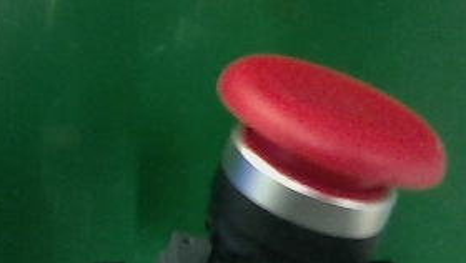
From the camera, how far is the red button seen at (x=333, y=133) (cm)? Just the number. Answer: 13.9
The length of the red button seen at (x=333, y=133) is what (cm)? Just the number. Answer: 4.6
